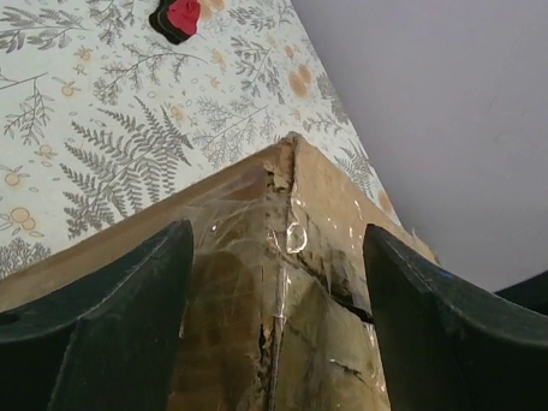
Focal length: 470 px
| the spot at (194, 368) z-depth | 5.2 inches |
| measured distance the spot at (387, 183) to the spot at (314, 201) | 26.7 inches |
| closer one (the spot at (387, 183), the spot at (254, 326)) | the spot at (254, 326) |
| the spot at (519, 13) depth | 24.6 inches |
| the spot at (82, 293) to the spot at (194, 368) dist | 2.0 inches |
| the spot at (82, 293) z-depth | 3.5 inches |
